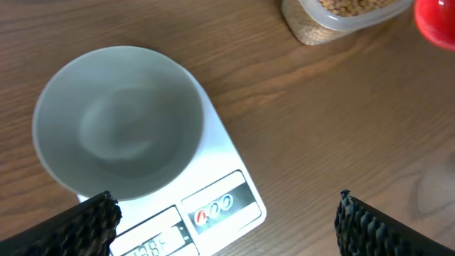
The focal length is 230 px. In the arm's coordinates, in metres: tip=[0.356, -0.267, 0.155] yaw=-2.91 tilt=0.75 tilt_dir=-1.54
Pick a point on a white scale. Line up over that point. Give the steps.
White scale: pixel (187, 220)
Where the gripper would land: (202, 199)
Gap right in the picture ≈ -0.013 m
Gap up in the picture ≈ -0.019 m
Picture right, in the arm's axes = (cos(yaw), sin(yaw)) = (cos(-2.91), sin(-2.91)) = (-0.973, -0.230)
Picture up, in the arm's axes = (-sin(yaw), cos(yaw)) = (0.230, -0.973)
Move = gap right · picture right + gap up · picture up = -0.013 · (-0.973, -0.230) + (-0.019) · (0.230, -0.973) = (0.008, 0.021) m
Target = tip + move = (0.356, -0.267) + (0.008, 0.021) = (0.364, -0.246) m
Length of the move = √(0.008² + 0.021²) = 0.022 m
Lined up before the move (within 0.02 m)? 0.022 ≥ 0.02, so no
